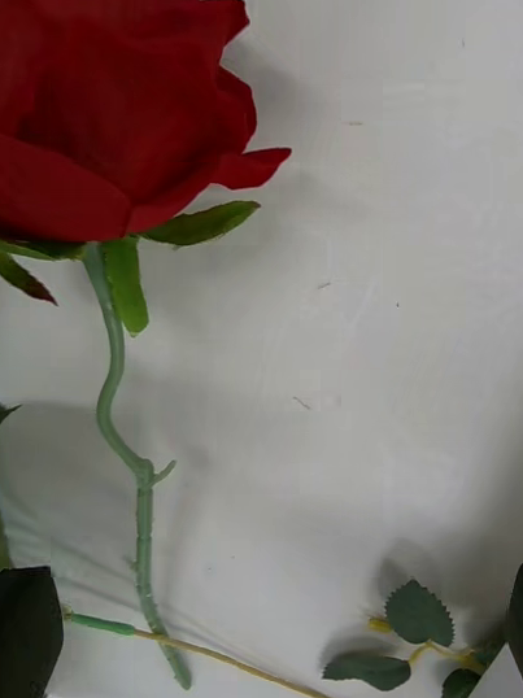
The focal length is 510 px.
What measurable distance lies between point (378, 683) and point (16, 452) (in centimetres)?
17.3

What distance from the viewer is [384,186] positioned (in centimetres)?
14.4

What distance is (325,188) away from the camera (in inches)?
5.79

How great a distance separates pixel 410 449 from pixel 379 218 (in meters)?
0.09

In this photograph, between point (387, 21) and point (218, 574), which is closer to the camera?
point (387, 21)

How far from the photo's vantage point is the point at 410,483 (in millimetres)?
190

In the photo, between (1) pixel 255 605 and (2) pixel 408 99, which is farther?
(1) pixel 255 605

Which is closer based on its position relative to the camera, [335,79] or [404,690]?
[335,79]

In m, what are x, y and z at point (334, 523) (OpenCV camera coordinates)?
(0.029, 0.069, 0.205)

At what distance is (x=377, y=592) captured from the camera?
219mm

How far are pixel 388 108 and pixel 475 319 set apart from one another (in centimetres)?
6.9

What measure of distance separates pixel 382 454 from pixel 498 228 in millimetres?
88

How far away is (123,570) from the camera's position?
0.24 meters

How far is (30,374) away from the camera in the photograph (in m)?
0.20

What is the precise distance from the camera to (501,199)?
14.1cm

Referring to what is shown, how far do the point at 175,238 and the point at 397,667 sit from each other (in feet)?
0.60

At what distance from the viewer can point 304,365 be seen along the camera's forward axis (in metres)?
0.17

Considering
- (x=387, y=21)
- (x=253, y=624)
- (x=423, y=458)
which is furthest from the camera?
(x=253, y=624)

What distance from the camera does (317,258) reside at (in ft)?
0.51

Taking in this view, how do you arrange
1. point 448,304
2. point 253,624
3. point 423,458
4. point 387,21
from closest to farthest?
point 387,21 → point 448,304 → point 423,458 → point 253,624

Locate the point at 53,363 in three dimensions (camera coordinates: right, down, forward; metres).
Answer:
(-0.077, 0.005, 0.191)

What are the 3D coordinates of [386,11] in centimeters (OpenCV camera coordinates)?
(3.2, -8.6, 12.4)

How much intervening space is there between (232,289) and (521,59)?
0.334ft
